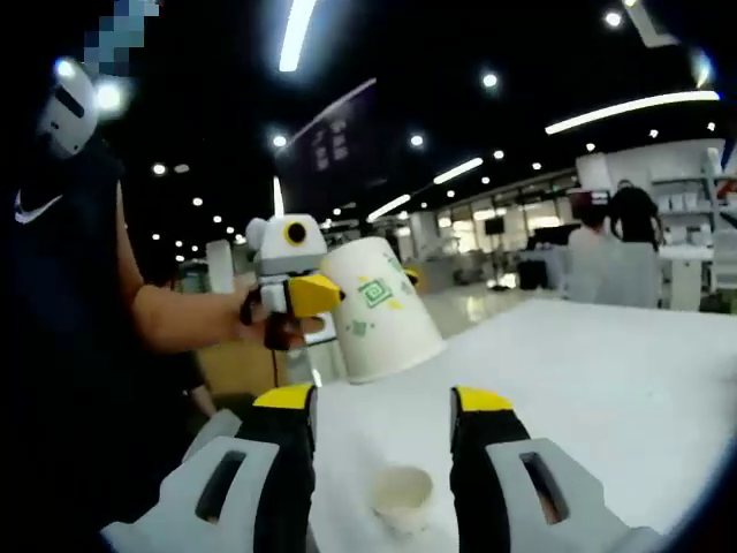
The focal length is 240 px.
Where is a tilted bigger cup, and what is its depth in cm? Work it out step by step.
Position in the image: (378, 309)
Endpoints: (355, 240), (399, 371)
Apparent size = √((399 − 355)² + (371 − 240)²) = 138 px
Physical size ≈ 8.3 cm
Distance = focal length × physical size ÷ apparent size = 240 × 8.3 ÷ 138 = 14.4 cm
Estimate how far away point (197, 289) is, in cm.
539.8
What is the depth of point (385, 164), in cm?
59.6
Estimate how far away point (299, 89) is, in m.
1.77
